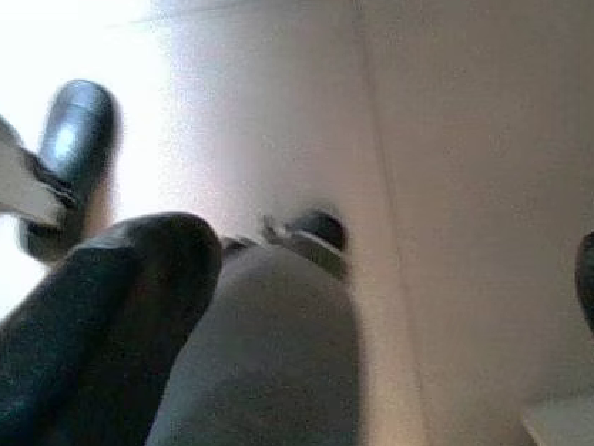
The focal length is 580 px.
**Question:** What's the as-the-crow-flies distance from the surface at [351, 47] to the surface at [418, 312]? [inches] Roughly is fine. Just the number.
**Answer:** 12

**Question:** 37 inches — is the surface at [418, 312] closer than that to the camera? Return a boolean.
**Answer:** True

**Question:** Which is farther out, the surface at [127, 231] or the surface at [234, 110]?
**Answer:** surface at [234, 110]

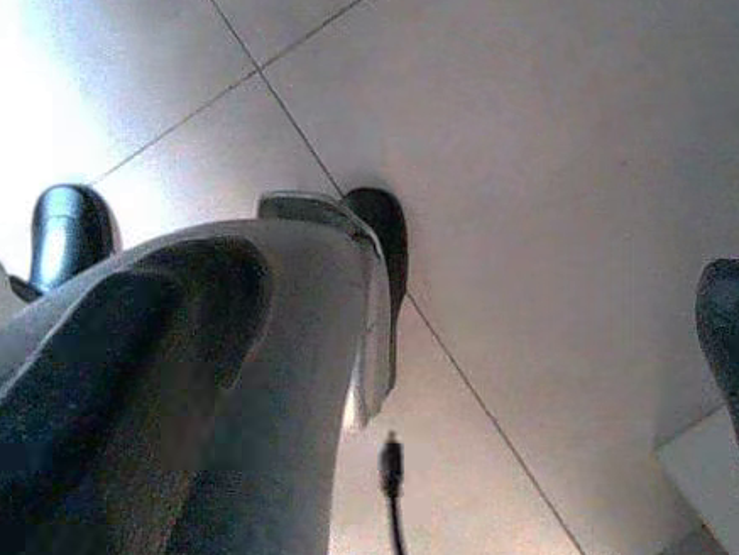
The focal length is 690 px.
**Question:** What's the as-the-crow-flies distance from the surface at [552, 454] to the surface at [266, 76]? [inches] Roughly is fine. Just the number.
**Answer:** 17

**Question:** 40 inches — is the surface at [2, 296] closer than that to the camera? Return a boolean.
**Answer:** True

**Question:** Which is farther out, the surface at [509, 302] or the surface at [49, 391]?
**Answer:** surface at [509, 302]

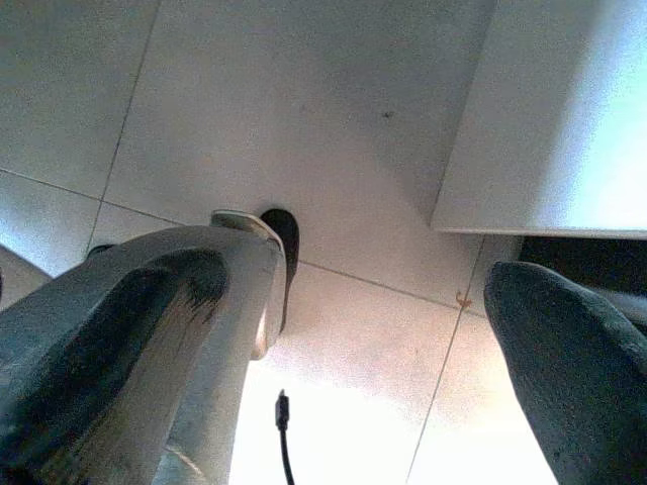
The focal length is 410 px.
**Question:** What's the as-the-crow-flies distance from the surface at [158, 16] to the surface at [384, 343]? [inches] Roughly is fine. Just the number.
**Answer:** 22

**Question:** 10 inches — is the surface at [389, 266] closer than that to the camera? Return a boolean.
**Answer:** False

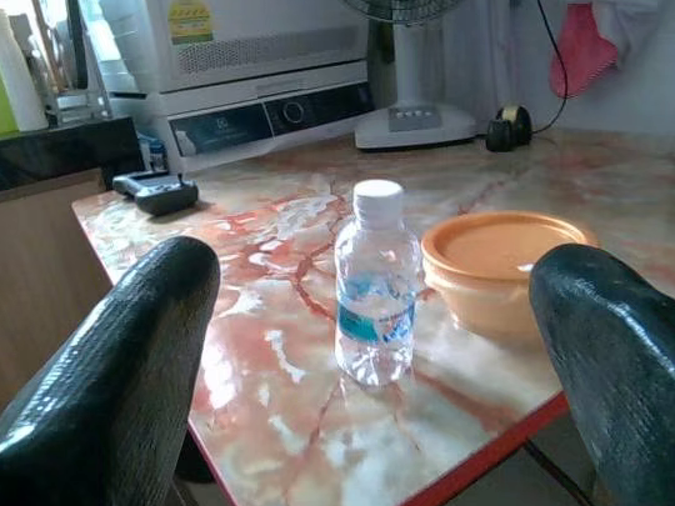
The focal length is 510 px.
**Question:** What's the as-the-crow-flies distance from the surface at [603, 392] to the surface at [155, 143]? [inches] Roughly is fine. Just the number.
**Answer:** 46

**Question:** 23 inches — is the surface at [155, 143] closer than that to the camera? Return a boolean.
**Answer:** False

